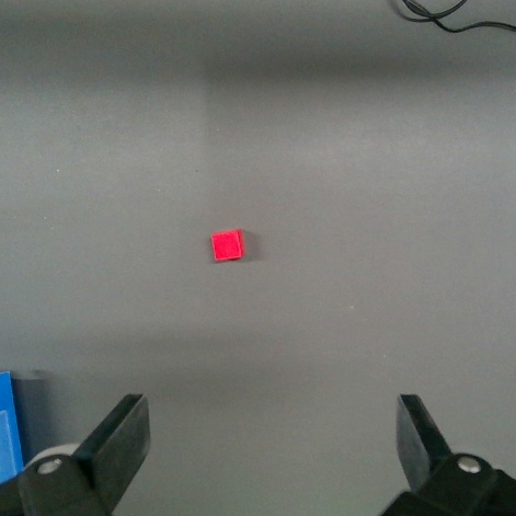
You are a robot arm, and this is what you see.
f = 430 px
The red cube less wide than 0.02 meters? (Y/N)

N

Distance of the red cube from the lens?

0.563 meters

